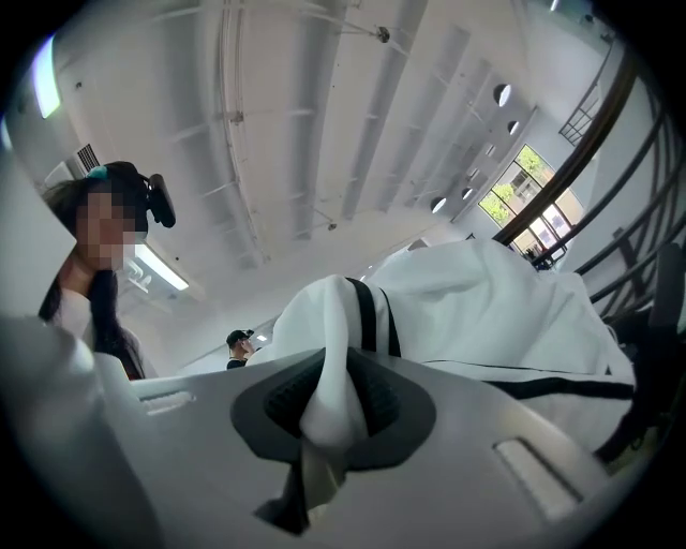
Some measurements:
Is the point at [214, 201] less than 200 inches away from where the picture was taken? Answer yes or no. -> yes
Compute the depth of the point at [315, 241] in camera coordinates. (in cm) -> 450.7
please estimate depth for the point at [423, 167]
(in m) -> 4.044
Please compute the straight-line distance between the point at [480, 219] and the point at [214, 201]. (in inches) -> 332.4
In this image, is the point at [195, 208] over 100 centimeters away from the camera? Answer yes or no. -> yes
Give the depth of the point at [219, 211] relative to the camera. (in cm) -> 220.2
